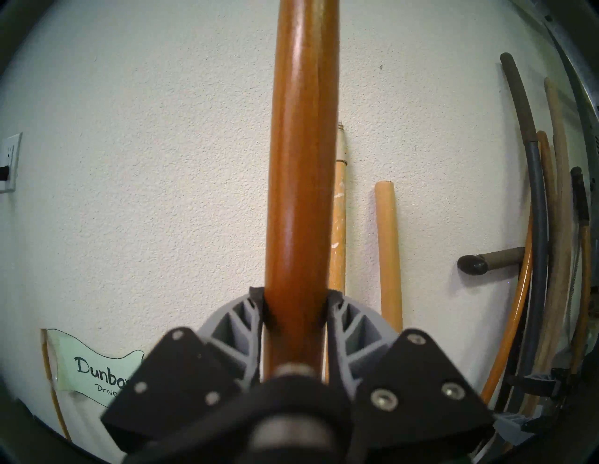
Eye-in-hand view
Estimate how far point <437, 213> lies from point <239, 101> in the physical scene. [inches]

15.4 inches

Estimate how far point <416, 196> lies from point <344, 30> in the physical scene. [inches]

12.7 inches

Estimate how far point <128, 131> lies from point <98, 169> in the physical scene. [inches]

3.0 inches

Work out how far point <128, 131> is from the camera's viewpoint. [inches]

12.3 inches

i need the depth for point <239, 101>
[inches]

13.2 inches

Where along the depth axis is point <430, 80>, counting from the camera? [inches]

15.0 inches

